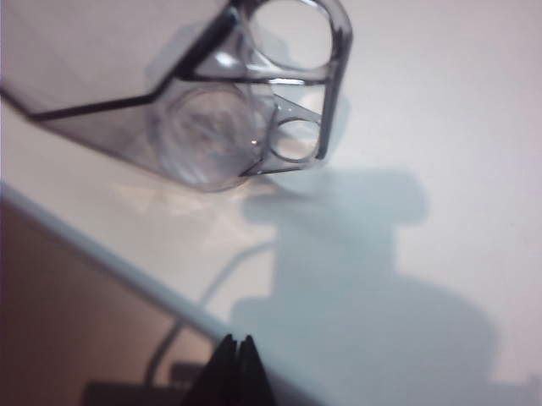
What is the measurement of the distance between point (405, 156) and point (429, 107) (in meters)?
0.027

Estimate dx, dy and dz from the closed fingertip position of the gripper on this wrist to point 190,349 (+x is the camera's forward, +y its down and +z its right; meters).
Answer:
(0.061, 0.023, -0.026)

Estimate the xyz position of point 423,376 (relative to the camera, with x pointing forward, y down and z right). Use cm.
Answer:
(16.1, 7.3, 6.1)

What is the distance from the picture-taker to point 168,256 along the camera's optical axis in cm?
18.7

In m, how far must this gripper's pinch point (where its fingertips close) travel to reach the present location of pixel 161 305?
0.082

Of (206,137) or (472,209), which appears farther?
(206,137)

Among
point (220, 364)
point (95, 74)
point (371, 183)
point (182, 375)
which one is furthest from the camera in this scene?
point (95, 74)

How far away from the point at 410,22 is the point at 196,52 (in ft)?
0.462

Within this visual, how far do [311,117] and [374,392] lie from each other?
127 mm

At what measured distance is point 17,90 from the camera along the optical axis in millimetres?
220

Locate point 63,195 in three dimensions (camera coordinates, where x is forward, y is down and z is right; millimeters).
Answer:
(202, -3, -111)

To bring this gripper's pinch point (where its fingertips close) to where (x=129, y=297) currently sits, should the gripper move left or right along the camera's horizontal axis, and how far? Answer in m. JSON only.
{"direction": "left", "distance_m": 0.053}

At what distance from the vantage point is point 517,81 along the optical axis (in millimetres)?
179

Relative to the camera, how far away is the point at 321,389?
0.165 meters

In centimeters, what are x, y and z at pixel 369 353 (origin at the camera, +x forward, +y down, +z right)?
(16.6, 6.5, 4.0)

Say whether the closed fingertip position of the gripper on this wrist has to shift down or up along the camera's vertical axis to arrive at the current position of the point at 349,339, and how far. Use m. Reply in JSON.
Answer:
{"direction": "down", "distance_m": 0.023}

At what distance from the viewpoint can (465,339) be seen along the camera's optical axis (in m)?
0.162

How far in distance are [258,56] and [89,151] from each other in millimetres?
103

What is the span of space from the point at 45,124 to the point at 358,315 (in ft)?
0.632

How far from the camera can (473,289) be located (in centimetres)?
16.5

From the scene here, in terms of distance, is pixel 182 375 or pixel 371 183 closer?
pixel 182 375

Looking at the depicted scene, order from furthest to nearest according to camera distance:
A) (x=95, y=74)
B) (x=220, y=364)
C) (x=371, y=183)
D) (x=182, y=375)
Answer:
(x=95, y=74)
(x=371, y=183)
(x=182, y=375)
(x=220, y=364)

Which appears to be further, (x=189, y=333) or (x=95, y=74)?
(x=95, y=74)

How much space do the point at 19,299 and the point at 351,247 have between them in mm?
150

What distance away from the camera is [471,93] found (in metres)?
0.181

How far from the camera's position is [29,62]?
0.222 m

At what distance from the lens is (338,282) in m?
0.174
